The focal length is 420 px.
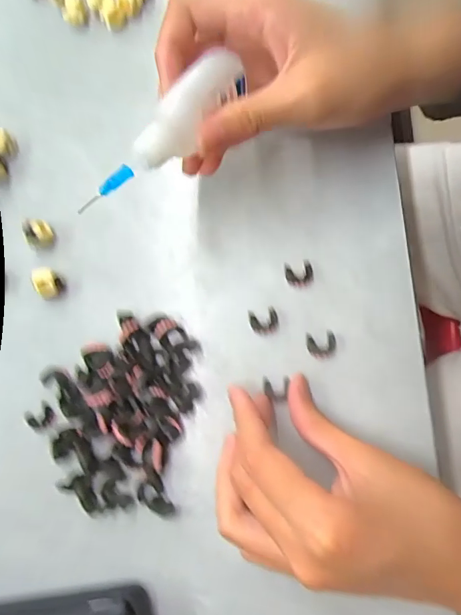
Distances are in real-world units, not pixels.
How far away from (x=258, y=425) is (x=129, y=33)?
0.27 m

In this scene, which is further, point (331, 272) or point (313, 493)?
point (331, 272)

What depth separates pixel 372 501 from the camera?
17.6 cm

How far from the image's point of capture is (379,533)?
0.17 meters

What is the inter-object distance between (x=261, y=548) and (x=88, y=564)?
4.04 inches

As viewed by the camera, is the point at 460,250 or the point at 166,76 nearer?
the point at 166,76

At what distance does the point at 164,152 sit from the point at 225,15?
6.9 centimetres

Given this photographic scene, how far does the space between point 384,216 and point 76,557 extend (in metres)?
0.26

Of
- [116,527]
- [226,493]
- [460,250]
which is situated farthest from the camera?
[460,250]

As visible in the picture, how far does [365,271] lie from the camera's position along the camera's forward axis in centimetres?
24.4

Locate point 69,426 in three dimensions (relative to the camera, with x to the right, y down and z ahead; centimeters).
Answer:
(-9.4, 7.0, 24.6)

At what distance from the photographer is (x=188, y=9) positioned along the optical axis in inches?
7.62

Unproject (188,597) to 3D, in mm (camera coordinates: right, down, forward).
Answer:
(-22, 156, 227)

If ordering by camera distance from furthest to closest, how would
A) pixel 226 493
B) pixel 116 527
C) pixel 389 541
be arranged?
pixel 116 527, pixel 226 493, pixel 389 541

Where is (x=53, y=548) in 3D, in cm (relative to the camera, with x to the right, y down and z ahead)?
(-9.9, 13.5, 23.7)

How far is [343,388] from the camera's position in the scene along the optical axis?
234 mm

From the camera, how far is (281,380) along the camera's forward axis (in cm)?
23.9

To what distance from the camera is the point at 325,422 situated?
0.713ft

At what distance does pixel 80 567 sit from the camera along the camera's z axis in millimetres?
231

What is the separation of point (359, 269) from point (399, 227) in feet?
0.11

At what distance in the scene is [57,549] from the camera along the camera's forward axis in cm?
23.5

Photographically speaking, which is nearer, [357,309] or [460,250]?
[357,309]

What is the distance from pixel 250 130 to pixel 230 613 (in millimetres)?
248
